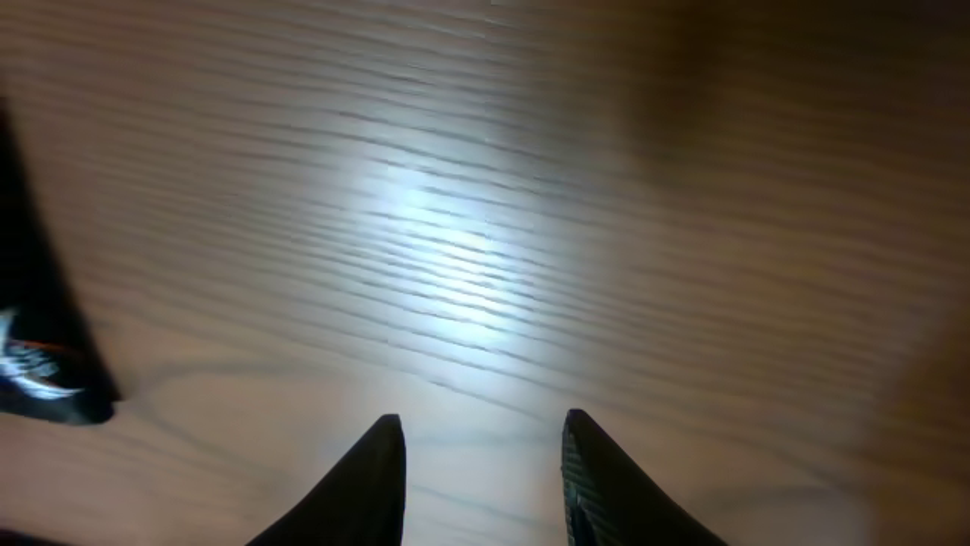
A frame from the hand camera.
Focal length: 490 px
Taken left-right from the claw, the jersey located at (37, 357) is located 17 centimeters to the left.
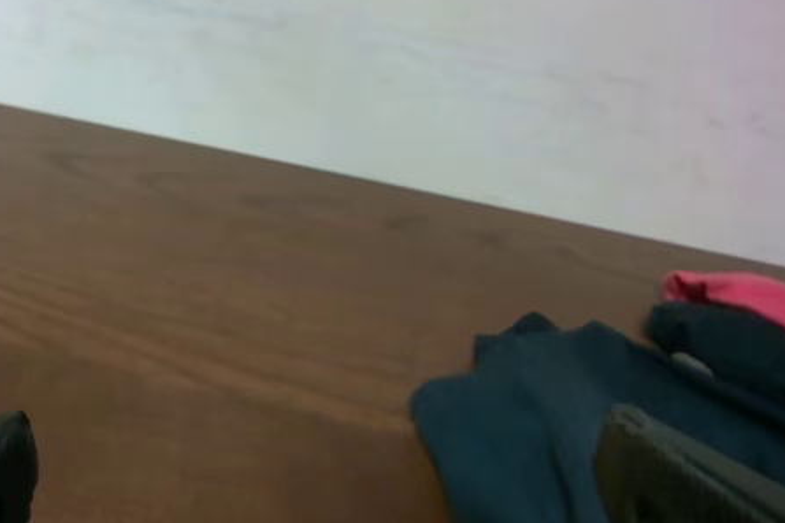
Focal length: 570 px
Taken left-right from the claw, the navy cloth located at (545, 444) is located 11 centimeters to the right.
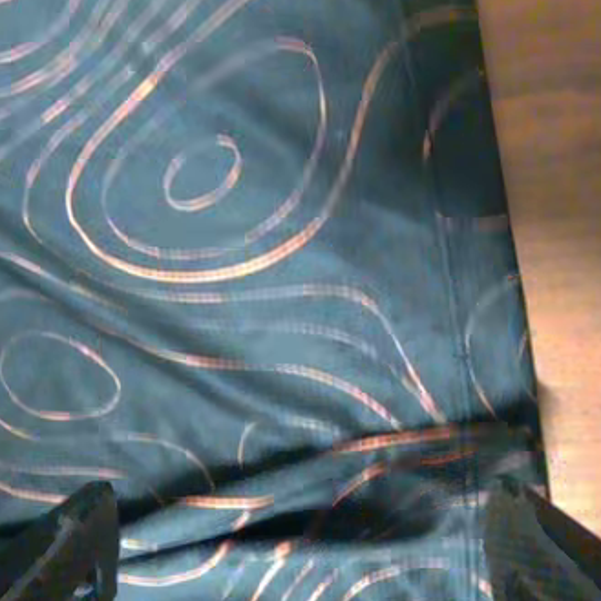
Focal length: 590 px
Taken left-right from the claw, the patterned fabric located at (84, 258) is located 7 centimeters to the left.
